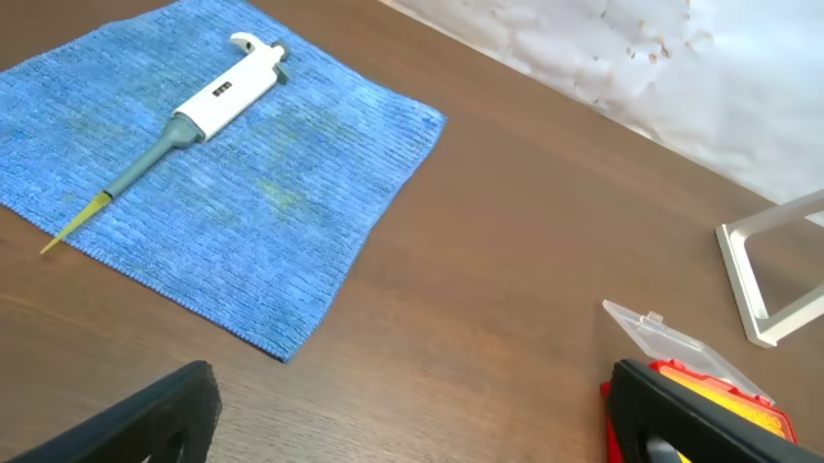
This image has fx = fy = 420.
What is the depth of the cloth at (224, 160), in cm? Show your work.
Physical size ≈ 29.5 cm
Opposite edges: (39, 56), (364, 240)
Size in pixels = √((364 − 39)² + (240 − 56)²) = 373 px
Depth = focal length × physical size / size in pixels = 420 × 29.5 / 373 = 33.2 cm
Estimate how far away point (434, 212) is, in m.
0.387
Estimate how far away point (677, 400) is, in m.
0.072
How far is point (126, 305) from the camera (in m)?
0.253
